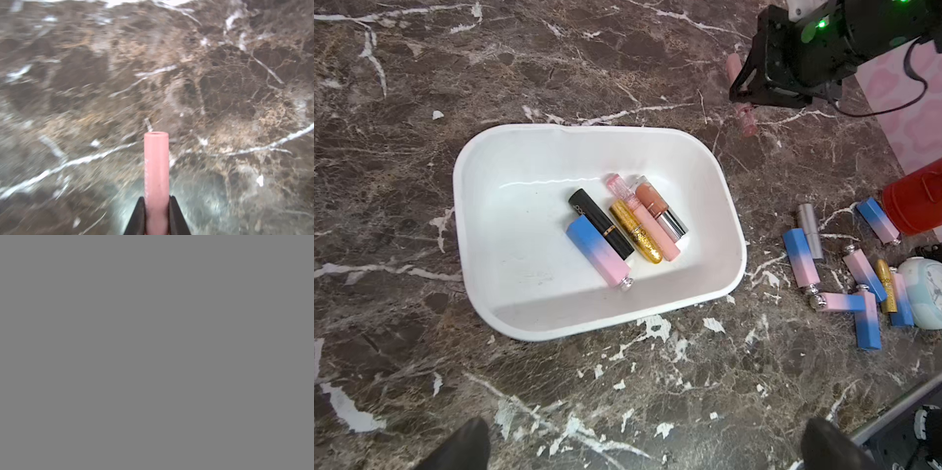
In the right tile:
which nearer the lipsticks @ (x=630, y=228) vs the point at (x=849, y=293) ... The lipsticks @ (x=630, y=228)
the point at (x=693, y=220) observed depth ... 377 mm
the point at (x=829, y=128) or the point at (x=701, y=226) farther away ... The point at (x=829, y=128)
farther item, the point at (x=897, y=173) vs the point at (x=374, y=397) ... The point at (x=897, y=173)
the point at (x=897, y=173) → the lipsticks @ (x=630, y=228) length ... 564 mm
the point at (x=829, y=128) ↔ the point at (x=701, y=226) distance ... 363 mm
